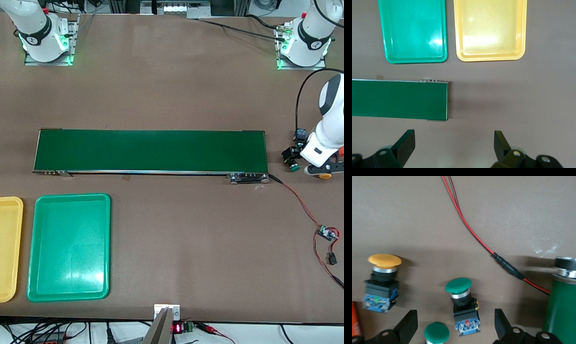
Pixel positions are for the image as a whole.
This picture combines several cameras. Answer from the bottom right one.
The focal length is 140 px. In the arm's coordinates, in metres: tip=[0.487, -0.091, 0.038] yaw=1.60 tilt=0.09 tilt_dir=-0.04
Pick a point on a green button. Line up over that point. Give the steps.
Green button: at (463, 307)
Where the gripper would land: (457, 303)
Offset right in the image ~ 0.008 m
Offset up in the image ~ -0.006 m
Image right, in the arm's axes = (cos(yaw), sin(yaw)) = (cos(1.60), sin(1.60)) = (-0.029, 1.000)
Image up, in the arm's axes = (-sin(yaw), cos(yaw)) = (-1.000, -0.029)
Move = offset right * image right + offset up * image up = 0.008 * (-0.029, 1.000) + (-0.006) * (-1.000, -0.029) = (0.006, 0.008) m
Target = tip + move = (0.487, -0.091) + (0.006, 0.008) = (0.493, -0.083) m
Length of the move = sqrt(0.006**2 + 0.008**2) = 0.010 m
Lined up before moving (within 0.02 m)? 0.010 < 0.02, so yes
